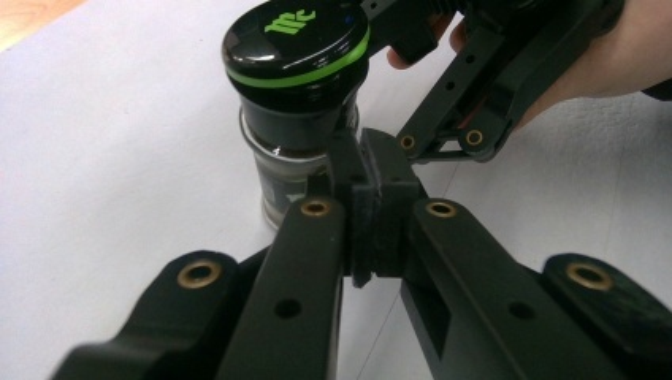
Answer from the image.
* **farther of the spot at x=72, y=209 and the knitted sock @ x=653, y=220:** No knitted sock in view
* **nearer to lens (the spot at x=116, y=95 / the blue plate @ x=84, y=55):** Blue plate not found
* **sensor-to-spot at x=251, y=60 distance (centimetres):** 8.7
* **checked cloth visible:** N
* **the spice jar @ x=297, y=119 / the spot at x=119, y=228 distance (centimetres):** 13.5
